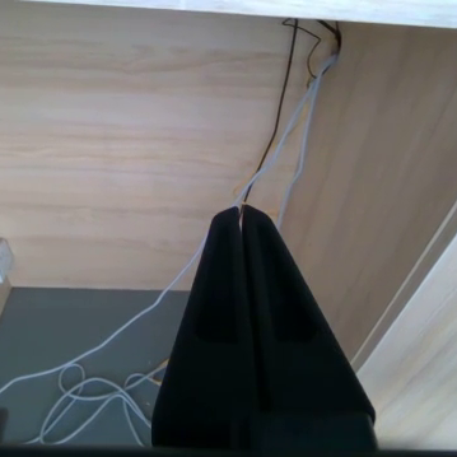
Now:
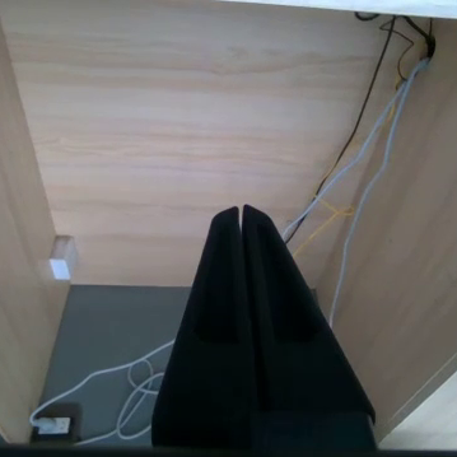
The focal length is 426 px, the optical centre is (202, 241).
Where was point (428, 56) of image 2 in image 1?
[336, 52]
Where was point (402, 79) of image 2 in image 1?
[312, 76]
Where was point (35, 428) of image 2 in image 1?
out of view
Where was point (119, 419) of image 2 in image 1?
[43, 425]
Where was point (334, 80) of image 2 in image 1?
[246, 78]
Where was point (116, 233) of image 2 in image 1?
[49, 236]
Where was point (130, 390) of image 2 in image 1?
[58, 395]
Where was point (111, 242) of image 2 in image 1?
[45, 245]
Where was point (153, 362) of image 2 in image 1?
[85, 366]
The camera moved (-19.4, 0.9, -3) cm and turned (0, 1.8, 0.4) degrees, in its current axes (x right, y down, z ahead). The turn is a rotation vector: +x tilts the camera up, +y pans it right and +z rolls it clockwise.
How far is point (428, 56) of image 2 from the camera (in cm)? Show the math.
Same point in image 1: (336, 52)
Lens distortion: small
With the camera's turn undone = (336, 52) rotated by (0, -1.8, -0.4) degrees = (320, 53)
Parallax in x = 320 - 428 = -108 px
Pixels from centre = 320 - 202 = 118 px
Depth = (focal length * move right - pixels from centre * move ahead) / parallax = (426 * (-19.4) - 118 * (-3)) / (-108) = (-8264.4 - (-354)) / (-108) = -7910.4 / (-108) = 73.2 cm
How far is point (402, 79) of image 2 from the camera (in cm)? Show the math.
Same point in image 1: (312, 76)
Lens distortion: small
With the camera's turn undone = (312, 76) rotated by (0, -1.8, -0.4) degrees = (297, 77)
Parallax in x = 297 - 402 = -105 px
Pixels from centre = 297 - 202 = 95 px
Depth = (focal length * move right - pixels from centre * move ahead) / parallax = (426 * (-19.4) - 95 * (-3)) / (-105) = (-8264.4 - (-285)) / (-105) = -7979.4 / (-105) = 76.0 cm
